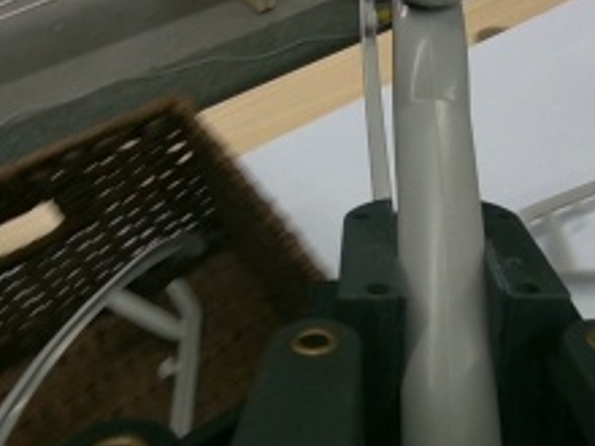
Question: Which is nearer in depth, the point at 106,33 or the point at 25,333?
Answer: the point at 25,333

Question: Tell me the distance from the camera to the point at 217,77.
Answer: ~168.6 cm

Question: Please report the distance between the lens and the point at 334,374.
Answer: ~6.8 cm

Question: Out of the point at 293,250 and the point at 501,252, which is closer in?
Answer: the point at 501,252

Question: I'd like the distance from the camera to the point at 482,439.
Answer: ~7.7 cm

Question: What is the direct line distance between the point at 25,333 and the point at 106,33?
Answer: ~168.7 cm

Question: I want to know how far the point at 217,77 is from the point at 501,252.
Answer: ~166.9 cm

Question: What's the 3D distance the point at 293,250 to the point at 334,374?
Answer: ~20.8 cm

